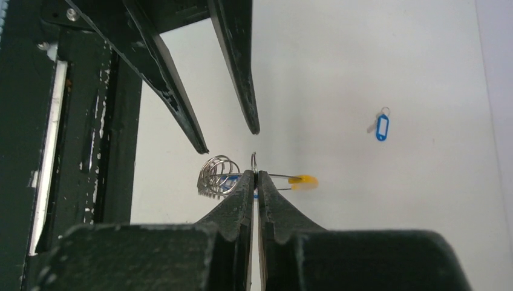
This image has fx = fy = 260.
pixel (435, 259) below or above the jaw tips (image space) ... below
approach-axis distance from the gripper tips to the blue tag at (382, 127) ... 23.3cm
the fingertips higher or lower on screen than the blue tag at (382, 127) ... lower
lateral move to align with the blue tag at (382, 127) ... right: 22.3cm
